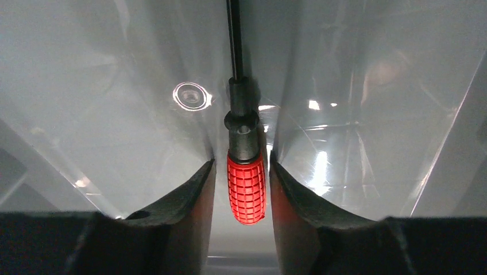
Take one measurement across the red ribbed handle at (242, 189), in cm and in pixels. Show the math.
Real span ~ 2.1 cm
Opposite edges: (228, 191), (265, 188)
Span in the image = sqrt((265 - 228)**2 + (191 - 188)**2) = 37 px
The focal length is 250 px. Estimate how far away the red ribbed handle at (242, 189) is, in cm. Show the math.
Distance from the camera = focal length * real span / span in the image = 250 * 2.1 / 37 = 14.2 cm
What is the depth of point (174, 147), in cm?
14.6
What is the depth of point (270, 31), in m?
0.096
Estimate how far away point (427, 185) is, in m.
0.148
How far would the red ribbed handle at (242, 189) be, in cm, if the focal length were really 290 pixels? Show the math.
Distance from the camera = focal length * real span / span in the image = 290 * 2.1 / 37 = 16.5 cm
